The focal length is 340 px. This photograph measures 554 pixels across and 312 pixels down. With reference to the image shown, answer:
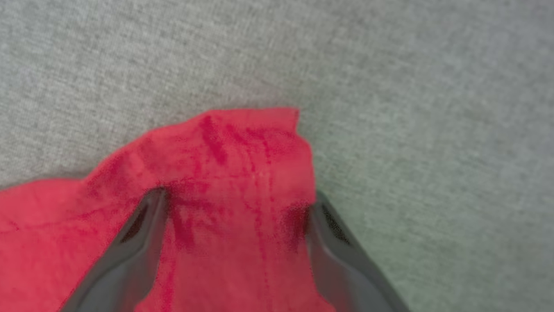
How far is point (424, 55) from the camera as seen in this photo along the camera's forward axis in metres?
0.102

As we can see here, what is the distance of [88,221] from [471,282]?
0.121m

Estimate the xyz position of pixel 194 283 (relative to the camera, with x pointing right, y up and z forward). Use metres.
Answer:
(-0.025, -0.039, 0.098)

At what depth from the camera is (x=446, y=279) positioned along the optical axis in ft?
0.373

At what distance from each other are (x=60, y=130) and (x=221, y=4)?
0.185ft

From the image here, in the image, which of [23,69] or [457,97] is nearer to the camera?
[23,69]

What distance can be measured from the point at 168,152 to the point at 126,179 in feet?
0.047

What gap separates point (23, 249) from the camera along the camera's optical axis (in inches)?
3.44

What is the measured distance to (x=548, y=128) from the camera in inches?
4.38

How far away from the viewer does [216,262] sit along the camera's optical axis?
98 millimetres

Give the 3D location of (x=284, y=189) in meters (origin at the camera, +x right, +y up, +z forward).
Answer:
(0.002, -0.009, 0.095)

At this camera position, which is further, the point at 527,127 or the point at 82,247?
the point at 527,127

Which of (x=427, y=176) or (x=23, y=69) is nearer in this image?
(x=23, y=69)

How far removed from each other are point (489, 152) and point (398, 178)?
28mm

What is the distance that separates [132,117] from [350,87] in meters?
0.061

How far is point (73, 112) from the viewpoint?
8.8cm

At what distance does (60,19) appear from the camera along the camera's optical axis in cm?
8.5

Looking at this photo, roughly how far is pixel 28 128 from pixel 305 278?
92 mm

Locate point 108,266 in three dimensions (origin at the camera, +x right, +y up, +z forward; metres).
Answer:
(-0.037, -0.024, 0.069)

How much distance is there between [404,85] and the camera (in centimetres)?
10.2

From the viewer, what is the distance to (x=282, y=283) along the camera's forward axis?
10.2 centimetres
